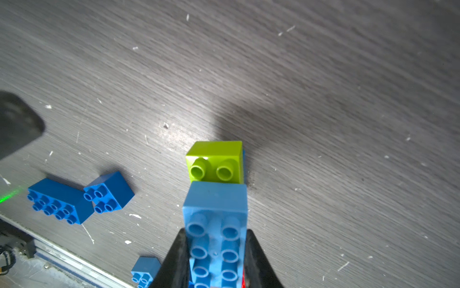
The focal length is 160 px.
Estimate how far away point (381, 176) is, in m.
0.112
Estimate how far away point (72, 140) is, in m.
0.163
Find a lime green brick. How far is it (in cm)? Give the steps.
Location: (214, 154)
Edge pixels: (186, 163), (242, 162)
Size in the image = sqrt((242 - 186)^2 + (163 - 162)^2) = 56 px
Actual size: about 3.1 cm
Distance from the camera = focal length * actual size / size in the image = 160 * 3.1 / 56 = 8.9 cm
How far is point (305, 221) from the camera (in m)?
0.142
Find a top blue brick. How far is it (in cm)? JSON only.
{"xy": [215, 199], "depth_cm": 7.8}
